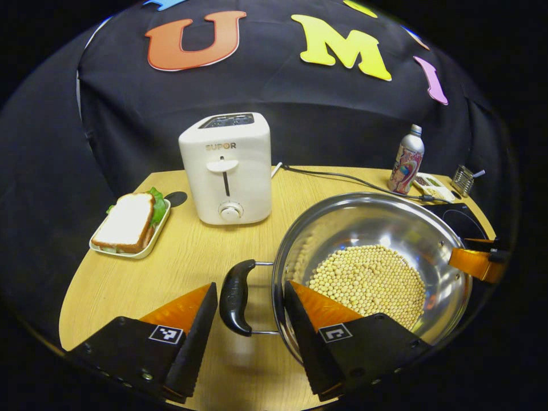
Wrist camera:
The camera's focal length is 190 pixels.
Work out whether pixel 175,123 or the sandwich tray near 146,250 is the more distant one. Pixel 175,123
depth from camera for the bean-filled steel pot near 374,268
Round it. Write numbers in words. Twenty centimetres
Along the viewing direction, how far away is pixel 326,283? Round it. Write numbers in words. Eighteen centimetres
